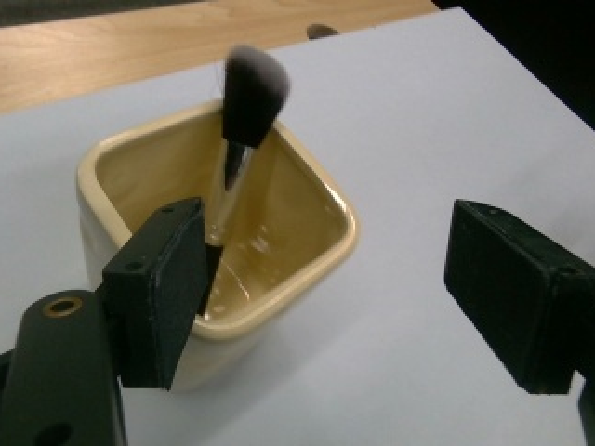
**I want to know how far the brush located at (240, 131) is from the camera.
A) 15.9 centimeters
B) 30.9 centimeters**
A

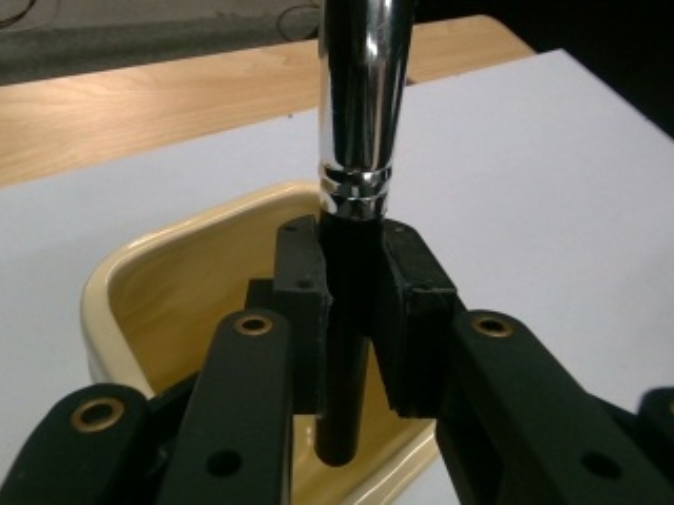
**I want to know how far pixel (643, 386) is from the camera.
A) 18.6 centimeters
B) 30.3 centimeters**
B

